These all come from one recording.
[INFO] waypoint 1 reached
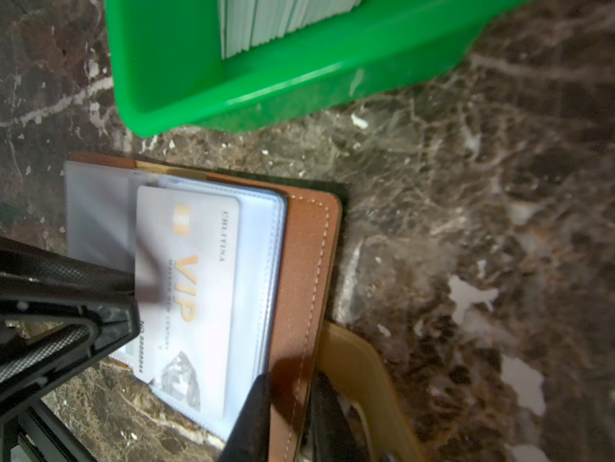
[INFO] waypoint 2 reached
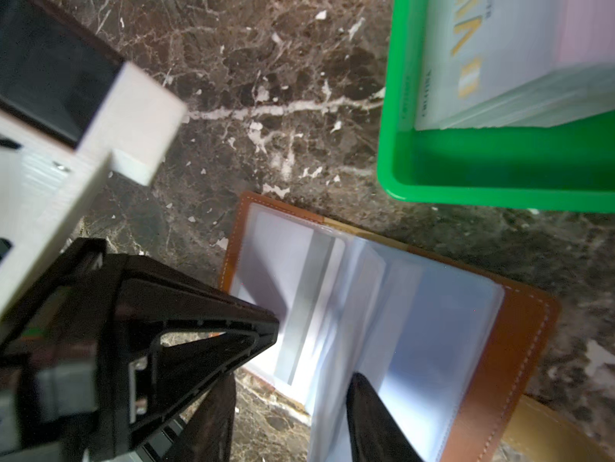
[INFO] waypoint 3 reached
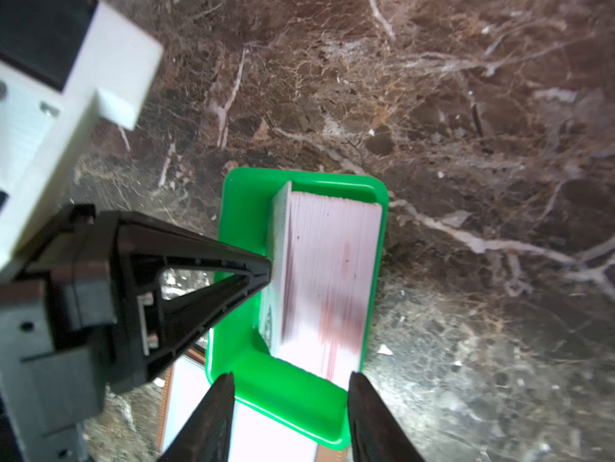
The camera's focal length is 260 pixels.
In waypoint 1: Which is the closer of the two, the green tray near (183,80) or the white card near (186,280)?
green tray

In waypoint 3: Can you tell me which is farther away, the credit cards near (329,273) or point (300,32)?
point (300,32)

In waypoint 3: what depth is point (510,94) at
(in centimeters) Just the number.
14.2

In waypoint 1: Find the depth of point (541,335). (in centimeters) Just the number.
7.1

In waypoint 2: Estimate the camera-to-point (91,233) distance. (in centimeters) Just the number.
23.8

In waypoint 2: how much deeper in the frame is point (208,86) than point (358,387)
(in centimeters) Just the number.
10.0

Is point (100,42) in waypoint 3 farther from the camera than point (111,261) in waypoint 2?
Nope

